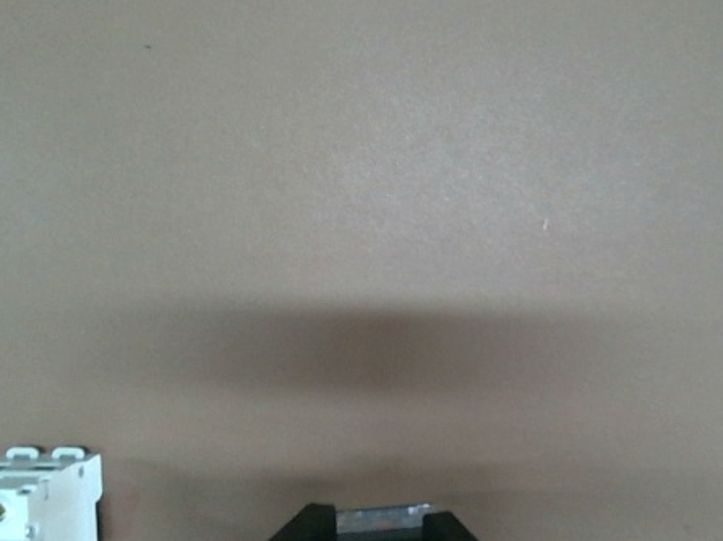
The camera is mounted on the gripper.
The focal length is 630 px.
Seen from the camera, the spot at pixel (295, 302) lies at a depth of 22.9 cm.
Seen from the camera, the spot at pixel (670, 326) lies at a depth of 21.4 cm.
Seen from the camera, the spot at pixel (430, 452) lies at a depth of 22.5 cm.
Seen from the camera, the spot at pixel (522, 216) lies at a depth of 22.0 cm.
Seen from the camera, the spot at pixel (31, 234) lies at a depth of 24.0 cm.
Seen from the camera, the spot at pixel (555, 274) lies at a depth of 21.9 cm.
The camera depth at the spot at pixel (644, 80) is 21.4 cm.
Taking depth into account, the spot at pixel (31, 234) and the spot at pixel (644, 80) are 22.6 cm apart.
